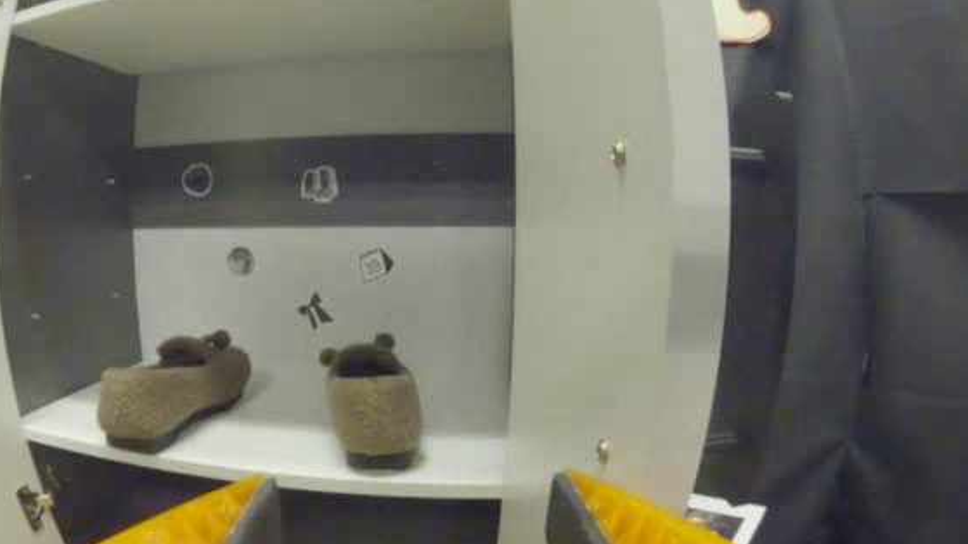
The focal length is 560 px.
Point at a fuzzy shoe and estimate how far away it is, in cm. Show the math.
Pixel: (371, 383)
Edges: (331, 416), (417, 394)
Size in the image = sqrt((417 - 331)^2 + (416 - 394)^2) = 89 px
Actual size ≈ 7.1 cm
Depth = focal length * actual size / size in the image = 560 * 7.1 / 89 = 44.7 cm
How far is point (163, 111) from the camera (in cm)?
66.4
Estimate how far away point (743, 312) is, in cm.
84.1
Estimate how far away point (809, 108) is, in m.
0.739
